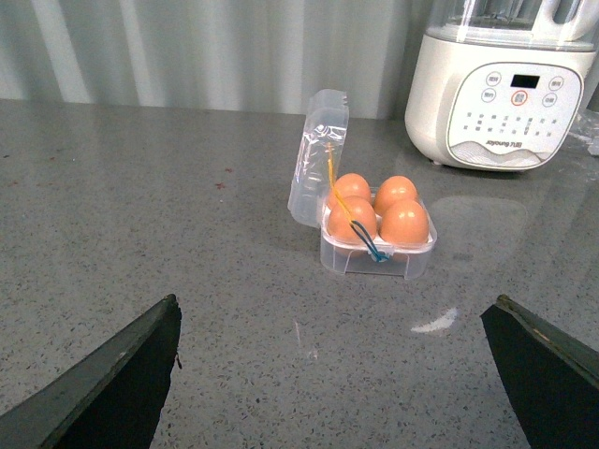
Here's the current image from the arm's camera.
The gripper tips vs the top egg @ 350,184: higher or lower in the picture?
lower
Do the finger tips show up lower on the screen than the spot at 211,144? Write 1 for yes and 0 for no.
1
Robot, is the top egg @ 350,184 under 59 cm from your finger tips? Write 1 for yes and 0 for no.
1
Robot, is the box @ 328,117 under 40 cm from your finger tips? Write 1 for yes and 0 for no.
1
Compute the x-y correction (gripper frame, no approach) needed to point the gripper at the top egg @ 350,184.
right by 3.9 cm / down by 6.6 cm
